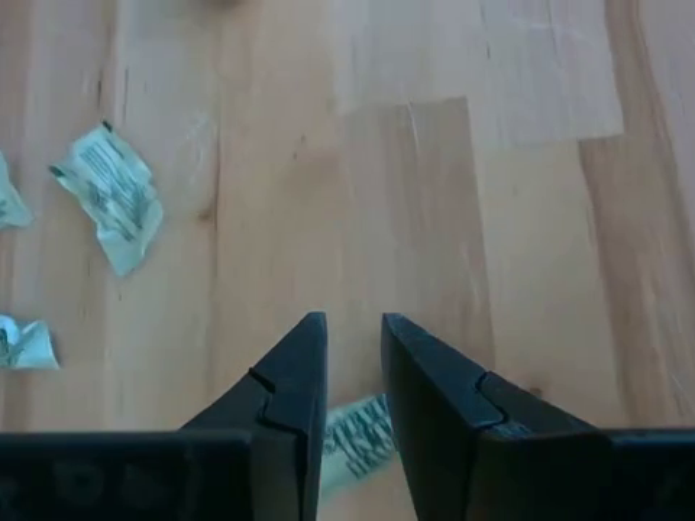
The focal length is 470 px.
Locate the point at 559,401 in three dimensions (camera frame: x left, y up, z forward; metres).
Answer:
(-0.059, -0.039, 0.135)

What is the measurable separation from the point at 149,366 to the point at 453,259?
10.8 cm

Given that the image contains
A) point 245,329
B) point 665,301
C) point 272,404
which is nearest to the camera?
point 272,404

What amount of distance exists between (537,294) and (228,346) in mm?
98

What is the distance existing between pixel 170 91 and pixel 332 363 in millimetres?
120

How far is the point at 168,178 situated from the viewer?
0.562 ft

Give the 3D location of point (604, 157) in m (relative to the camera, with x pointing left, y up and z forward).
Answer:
(-0.076, 0.031, 0.144)

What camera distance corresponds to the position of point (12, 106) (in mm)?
192

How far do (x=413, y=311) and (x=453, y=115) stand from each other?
65 mm

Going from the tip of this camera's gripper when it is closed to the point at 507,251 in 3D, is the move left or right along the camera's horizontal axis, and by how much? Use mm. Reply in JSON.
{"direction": "right", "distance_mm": 44}

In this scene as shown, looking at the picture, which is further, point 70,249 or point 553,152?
point 70,249

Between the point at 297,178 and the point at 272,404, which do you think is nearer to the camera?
the point at 272,404

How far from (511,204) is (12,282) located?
0.186 m

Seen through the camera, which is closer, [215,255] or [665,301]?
[665,301]

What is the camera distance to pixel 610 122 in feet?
0.477

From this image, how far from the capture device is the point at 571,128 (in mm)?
147

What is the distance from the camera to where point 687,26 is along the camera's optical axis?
0.146 m

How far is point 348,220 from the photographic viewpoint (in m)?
0.156

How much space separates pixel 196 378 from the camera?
0.512ft

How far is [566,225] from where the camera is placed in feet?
0.468

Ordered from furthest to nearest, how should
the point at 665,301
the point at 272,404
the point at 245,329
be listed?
the point at 245,329
the point at 665,301
the point at 272,404

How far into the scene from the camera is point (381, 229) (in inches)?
6.02

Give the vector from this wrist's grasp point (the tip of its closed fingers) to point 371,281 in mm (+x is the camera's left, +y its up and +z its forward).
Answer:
(-4, 11, 41)

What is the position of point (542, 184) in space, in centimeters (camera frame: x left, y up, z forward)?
(-5.9, 2.3, 14.6)

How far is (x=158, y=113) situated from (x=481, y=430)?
0.543 ft

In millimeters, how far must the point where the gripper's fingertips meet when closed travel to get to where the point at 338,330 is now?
41

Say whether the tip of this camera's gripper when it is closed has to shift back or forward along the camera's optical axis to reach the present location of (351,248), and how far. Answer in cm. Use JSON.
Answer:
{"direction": "forward", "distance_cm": 4.4}
